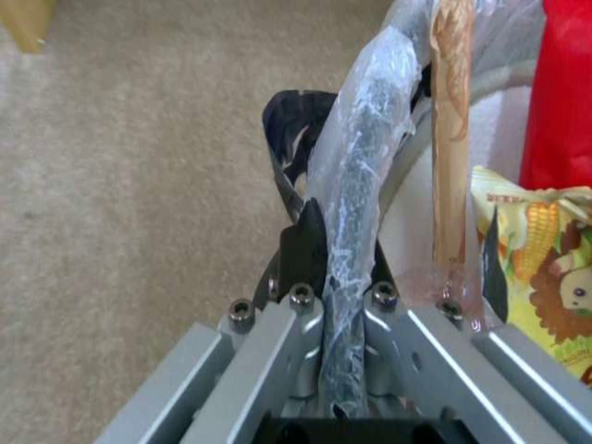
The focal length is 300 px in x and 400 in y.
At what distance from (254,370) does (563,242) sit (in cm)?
14.0

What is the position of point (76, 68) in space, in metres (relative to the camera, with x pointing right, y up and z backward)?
(-0.363, 0.193, -0.496)

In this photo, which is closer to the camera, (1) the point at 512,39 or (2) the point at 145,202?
(1) the point at 512,39

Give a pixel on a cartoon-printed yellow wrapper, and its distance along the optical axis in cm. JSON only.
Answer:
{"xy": [543, 259], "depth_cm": 13.2}

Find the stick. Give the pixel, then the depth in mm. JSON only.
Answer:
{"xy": [451, 124], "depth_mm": 117}

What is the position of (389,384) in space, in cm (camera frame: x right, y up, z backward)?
(2.9, -3.8, -9.4)

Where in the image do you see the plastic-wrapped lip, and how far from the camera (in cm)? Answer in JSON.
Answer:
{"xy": [351, 203], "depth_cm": 9.6}

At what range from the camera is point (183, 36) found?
55.1 centimetres

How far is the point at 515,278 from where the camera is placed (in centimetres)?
13.7

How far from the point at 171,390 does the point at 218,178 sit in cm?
43.1

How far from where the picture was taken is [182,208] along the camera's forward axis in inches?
17.87

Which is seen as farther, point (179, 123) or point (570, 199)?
point (179, 123)

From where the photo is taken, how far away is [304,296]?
0.306 ft

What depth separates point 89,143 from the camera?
461 millimetres

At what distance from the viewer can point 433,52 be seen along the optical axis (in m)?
0.108

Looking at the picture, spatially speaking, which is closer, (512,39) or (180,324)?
(512,39)

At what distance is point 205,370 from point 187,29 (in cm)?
59.4

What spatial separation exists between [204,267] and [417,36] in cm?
38.4

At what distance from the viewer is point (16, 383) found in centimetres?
35.5

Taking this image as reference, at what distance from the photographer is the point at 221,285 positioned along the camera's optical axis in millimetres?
430
